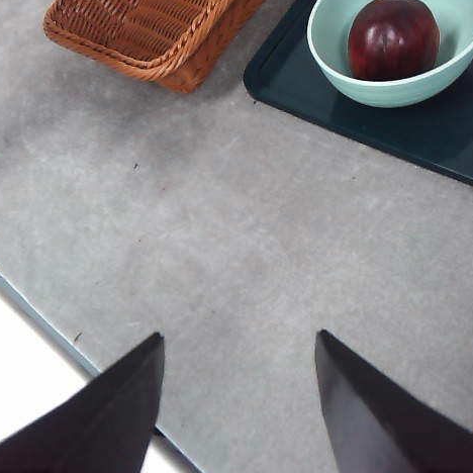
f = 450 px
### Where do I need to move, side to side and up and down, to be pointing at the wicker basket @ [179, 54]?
left by 4.7 cm, then up by 7.6 cm

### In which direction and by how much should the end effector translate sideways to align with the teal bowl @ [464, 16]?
right by 15.7 cm

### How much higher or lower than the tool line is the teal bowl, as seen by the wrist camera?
up by 10.0 cm

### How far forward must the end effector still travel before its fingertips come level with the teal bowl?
24.7 cm

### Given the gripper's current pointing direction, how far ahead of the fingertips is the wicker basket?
28.9 cm

